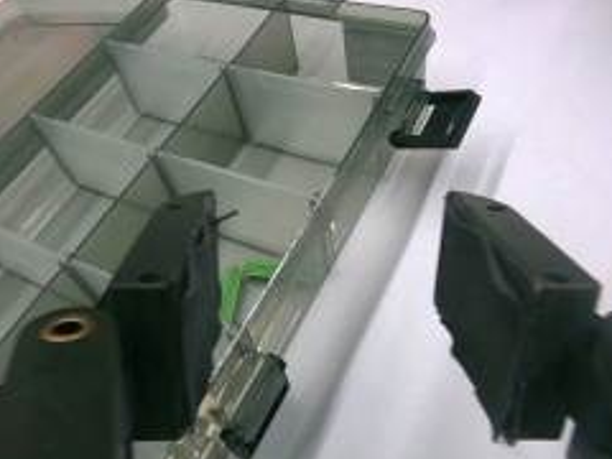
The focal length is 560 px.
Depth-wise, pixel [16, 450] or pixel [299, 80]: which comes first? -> Pixel [16, 450]
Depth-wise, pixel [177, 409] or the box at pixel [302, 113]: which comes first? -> Pixel [177, 409]
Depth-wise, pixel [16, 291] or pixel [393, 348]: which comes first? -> Pixel [393, 348]
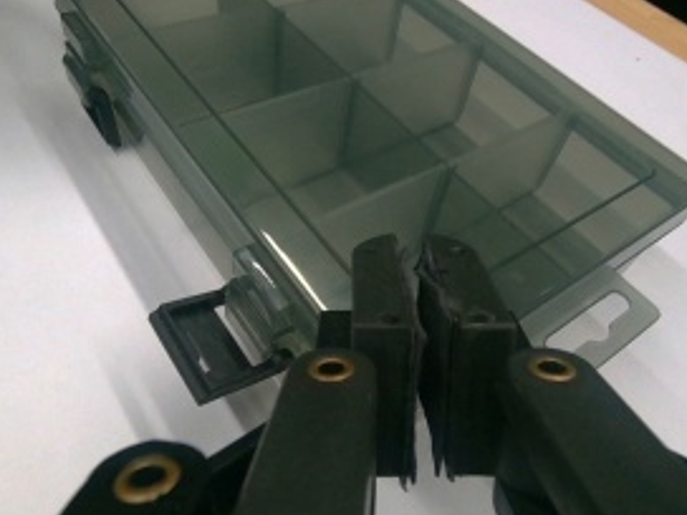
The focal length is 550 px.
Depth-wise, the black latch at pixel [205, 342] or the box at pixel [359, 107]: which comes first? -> The black latch
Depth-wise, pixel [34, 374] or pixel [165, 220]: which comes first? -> Pixel [34, 374]
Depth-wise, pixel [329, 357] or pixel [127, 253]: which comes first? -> Pixel [329, 357]
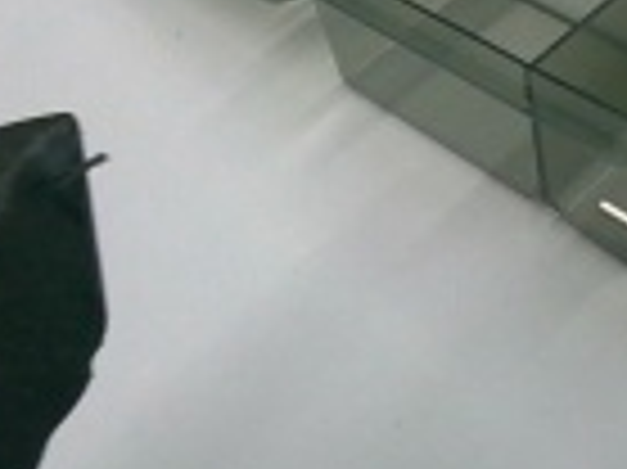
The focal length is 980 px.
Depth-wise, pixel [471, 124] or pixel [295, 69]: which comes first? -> Pixel [471, 124]
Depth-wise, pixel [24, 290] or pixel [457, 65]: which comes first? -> Pixel [24, 290]
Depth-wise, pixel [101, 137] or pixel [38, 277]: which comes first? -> Pixel [38, 277]
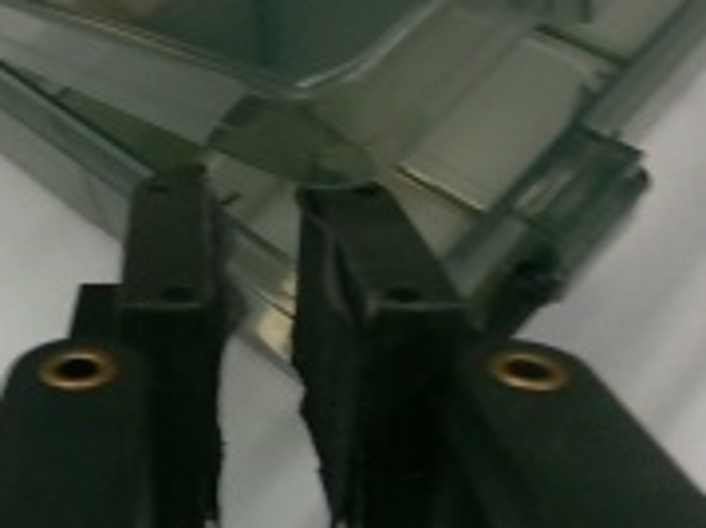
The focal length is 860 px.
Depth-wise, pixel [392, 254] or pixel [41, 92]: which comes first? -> Pixel [392, 254]
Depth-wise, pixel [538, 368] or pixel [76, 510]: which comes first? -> Pixel [76, 510]
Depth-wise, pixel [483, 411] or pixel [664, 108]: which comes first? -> Pixel [483, 411]
